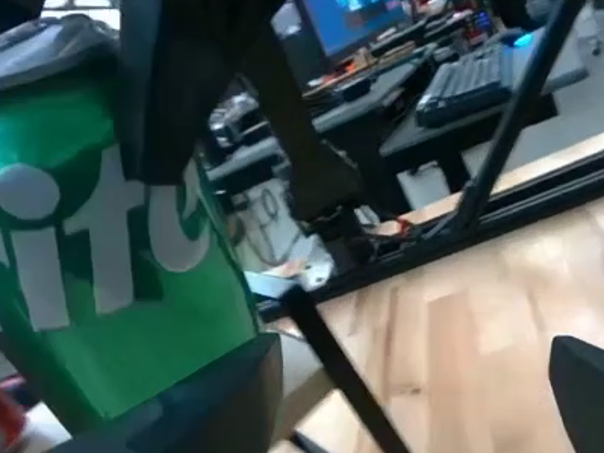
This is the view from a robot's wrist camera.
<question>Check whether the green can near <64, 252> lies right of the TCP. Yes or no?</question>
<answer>No.</answer>
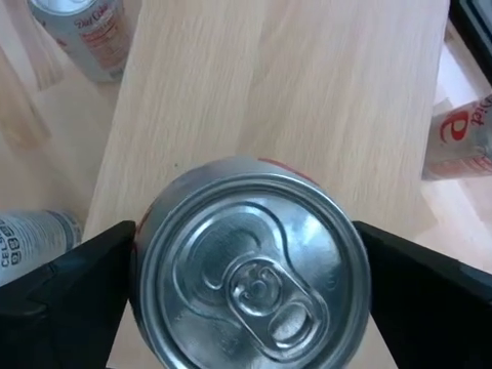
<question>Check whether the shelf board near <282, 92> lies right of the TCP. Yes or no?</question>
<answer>Yes.</answer>
